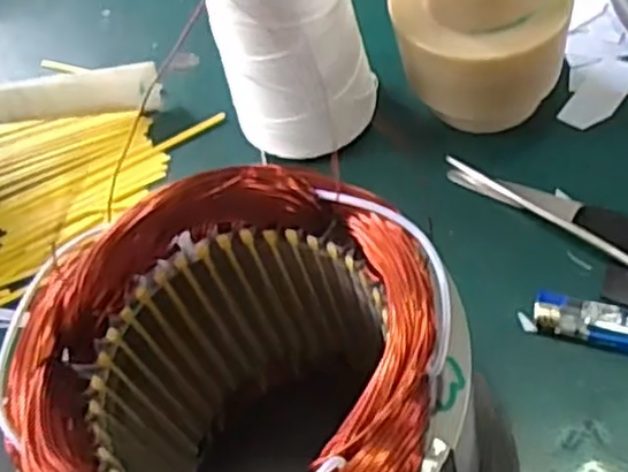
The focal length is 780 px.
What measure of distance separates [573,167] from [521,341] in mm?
125

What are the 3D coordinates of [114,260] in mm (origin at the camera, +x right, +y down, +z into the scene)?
(-69, 8, 293)

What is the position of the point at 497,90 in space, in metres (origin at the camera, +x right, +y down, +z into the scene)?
(0.111, -0.088, 0.454)

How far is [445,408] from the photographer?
268 mm

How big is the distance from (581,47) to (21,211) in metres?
0.399

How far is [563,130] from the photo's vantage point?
1.618ft

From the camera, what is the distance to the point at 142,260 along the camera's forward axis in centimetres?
30.4

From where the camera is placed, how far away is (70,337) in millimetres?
291

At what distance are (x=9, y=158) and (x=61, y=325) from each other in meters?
0.321

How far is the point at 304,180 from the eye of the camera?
0.299m

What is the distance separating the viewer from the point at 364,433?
0.789ft

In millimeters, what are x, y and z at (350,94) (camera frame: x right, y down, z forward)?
(24, -90, 490)

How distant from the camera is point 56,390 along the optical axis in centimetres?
27.2

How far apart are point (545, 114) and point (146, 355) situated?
0.307 m

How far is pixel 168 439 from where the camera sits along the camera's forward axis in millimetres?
359

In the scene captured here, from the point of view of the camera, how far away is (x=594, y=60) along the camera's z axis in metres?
0.518
